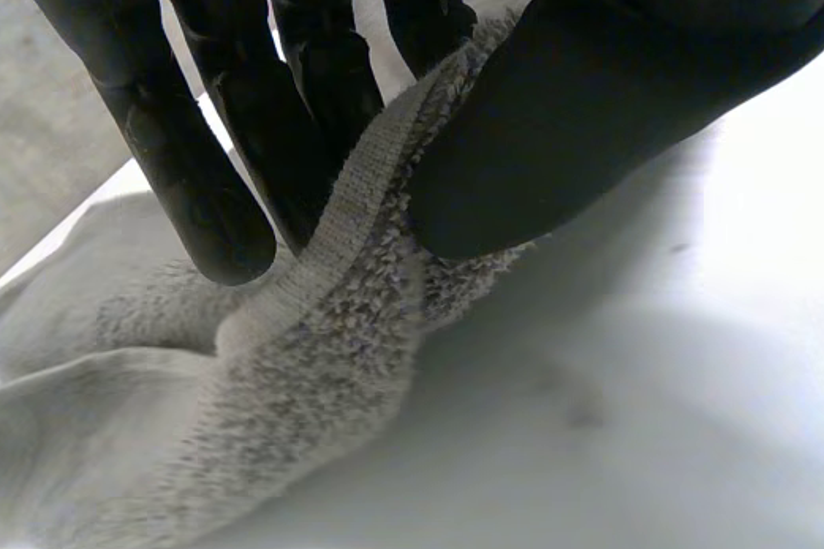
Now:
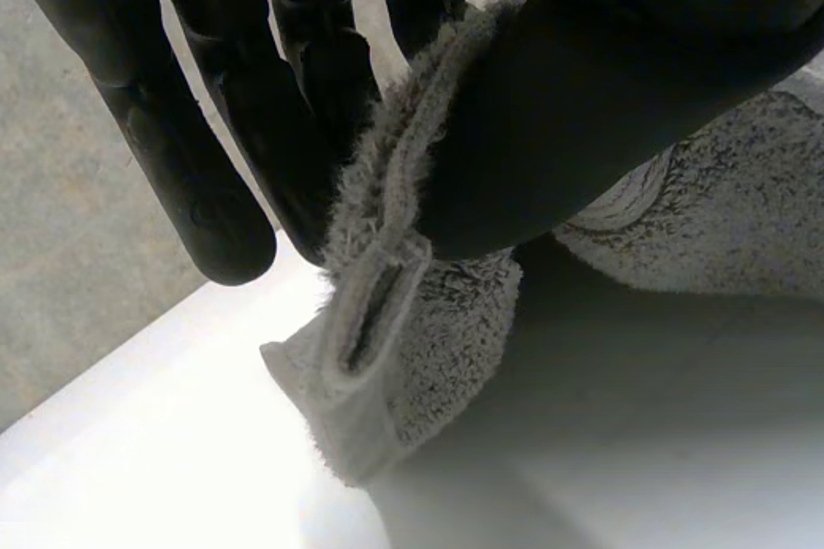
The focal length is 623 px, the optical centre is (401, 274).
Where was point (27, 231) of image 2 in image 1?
out of view
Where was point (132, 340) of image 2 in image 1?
out of view
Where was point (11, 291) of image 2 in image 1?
out of view
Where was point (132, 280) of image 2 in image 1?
out of view
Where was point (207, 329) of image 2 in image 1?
out of view
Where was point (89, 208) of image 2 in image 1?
out of view
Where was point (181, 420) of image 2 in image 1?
out of view
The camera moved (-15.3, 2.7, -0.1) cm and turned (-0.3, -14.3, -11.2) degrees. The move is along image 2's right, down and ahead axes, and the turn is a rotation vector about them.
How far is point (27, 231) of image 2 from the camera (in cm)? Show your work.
Same point in image 1: out of view, so can't triangulate
Depth by eye ≈ 61.9 cm
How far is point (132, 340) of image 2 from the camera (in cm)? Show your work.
Same point in image 1: out of view, so can't triangulate
Depth by eye ≈ 67.1 cm
